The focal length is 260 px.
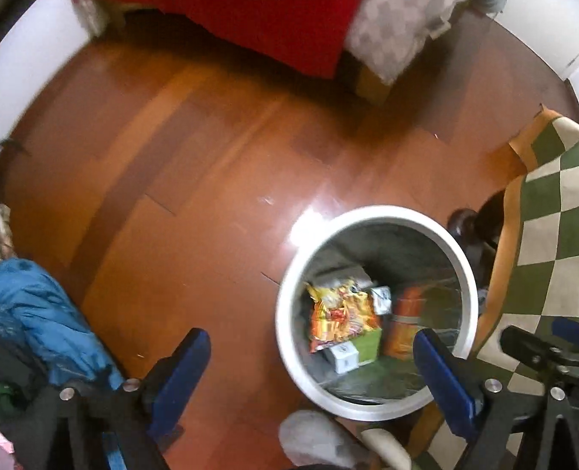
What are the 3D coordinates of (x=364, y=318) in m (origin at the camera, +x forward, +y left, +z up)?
(0.367, -0.112, -0.124)

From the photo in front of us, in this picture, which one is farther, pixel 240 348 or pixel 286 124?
pixel 286 124

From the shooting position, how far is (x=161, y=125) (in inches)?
25.71

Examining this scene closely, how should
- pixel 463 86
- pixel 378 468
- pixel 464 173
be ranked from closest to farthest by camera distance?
pixel 378 468 → pixel 464 173 → pixel 463 86

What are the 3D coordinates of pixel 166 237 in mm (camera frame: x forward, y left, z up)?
(569, 290, -2)

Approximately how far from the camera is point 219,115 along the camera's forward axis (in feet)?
2.156

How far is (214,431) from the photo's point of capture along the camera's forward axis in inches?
18.02

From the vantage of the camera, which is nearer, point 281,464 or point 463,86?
point 281,464

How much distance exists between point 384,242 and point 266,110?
1.664 feet

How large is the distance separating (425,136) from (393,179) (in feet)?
0.667

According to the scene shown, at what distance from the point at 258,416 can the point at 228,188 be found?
0.525 m

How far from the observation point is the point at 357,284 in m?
0.426

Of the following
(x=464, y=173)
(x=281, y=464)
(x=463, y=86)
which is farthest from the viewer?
(x=463, y=86)

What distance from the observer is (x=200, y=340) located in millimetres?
101

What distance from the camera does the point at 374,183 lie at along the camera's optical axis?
0.609 metres

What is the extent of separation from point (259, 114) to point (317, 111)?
15.7 cm

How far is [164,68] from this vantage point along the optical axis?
722mm

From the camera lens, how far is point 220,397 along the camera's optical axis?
481 millimetres

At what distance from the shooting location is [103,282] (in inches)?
21.19

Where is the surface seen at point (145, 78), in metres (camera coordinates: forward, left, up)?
(0.713, 0.524, 0.570)

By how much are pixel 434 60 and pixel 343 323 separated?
107.4 centimetres

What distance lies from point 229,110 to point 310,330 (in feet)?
1.980

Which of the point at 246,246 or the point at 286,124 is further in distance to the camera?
the point at 286,124
